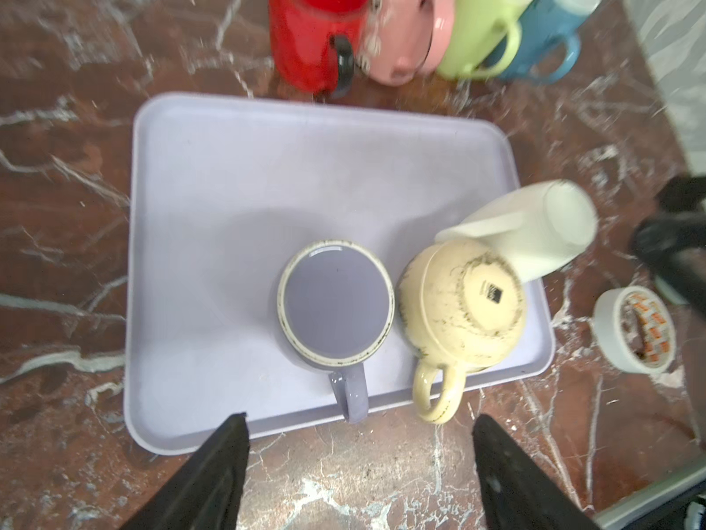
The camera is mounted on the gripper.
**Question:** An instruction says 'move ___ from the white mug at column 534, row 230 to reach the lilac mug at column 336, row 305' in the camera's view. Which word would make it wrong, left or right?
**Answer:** right

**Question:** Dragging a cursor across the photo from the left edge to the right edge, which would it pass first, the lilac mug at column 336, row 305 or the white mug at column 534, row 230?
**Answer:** the lilac mug

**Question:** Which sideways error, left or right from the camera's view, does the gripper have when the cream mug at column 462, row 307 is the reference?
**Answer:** left

